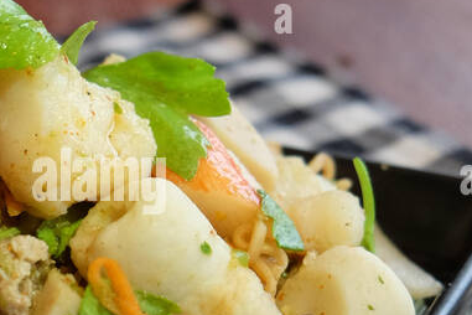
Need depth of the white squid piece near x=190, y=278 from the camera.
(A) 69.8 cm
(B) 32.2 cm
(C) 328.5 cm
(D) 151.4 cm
B
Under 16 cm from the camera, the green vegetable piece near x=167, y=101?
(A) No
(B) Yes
A
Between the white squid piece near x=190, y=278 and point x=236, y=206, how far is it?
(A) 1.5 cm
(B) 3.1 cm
B
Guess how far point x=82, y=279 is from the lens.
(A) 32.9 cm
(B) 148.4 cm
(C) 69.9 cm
A
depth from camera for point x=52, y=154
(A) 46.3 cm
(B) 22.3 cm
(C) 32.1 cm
C
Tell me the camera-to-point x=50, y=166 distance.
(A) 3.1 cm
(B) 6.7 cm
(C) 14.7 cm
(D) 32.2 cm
D
